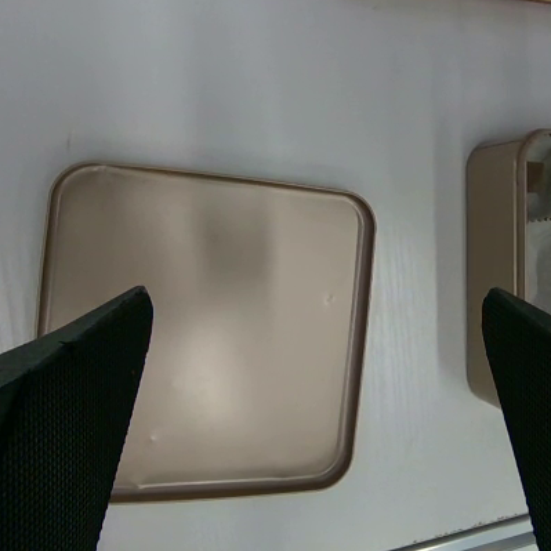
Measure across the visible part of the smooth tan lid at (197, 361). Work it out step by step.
Actual size ≈ 18.5 cm
Endpoints: (184, 494), (216, 178)
Size in the image = √((216 - 184)² + (494 - 178)²) = 318 px
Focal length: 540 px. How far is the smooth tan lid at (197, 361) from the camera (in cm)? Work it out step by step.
Distance from the camera = focal length · actual size / size in the image = 540 · 18.5 / 318 = 31.4 cm
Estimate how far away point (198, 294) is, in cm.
31.5
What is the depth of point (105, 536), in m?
0.302
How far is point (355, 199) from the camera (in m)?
0.343
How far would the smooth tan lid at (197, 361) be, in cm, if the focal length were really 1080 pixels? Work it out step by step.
Distance from the camera = focal length · actual size / size in the image = 1080 · 18.5 / 318 = 62.8 cm
